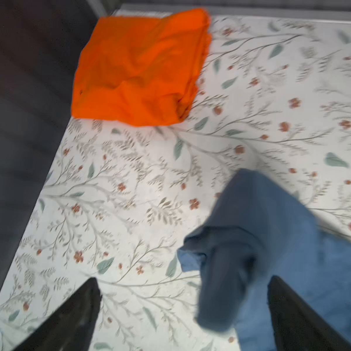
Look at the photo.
the folded bright orange t-shirt at (x=139, y=70) offset from fingertips ... 2.8 inches left, 3.4 inches up and 13.0 inches forward.
